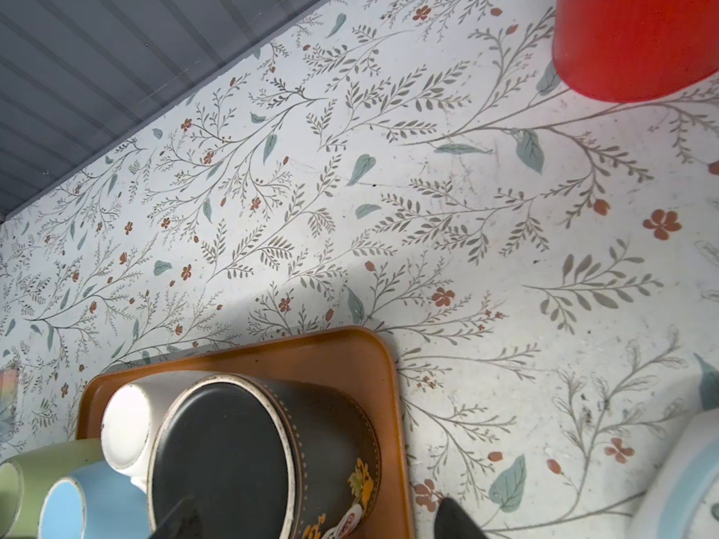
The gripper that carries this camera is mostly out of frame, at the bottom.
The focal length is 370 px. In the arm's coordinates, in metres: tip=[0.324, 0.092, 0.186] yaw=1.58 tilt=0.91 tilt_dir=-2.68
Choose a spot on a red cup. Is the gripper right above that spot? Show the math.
Red cup: pixel (653, 36)
Spot straight below the gripper: (445, 466)
Error right in the image ≈ 0.141 m
Error up in the image ≈ 0.207 m
Image right, in the arm's axes = (cos(yaw), sin(yaw)) = (cos(1.58), sin(1.58)) = (-0.009, 1.000)
Image up, in the arm's axes = (-sin(yaw), cos(yaw)) = (-1.000, -0.009)
Move = error right * image right + error up * image up = 0.141 * (-0.009, 1.000) + 0.207 * (-1.000, -0.009) = (-0.208, 0.139) m
New position = tip + move = (0.324, 0.092) + (-0.208, 0.139) = (0.116, 0.231) m
Length of the move = sqrt((-0.208)^2 + 0.139^2) = 0.250 m
Lined up (within 0.02 m)? 0.250 >= 0.02, so no
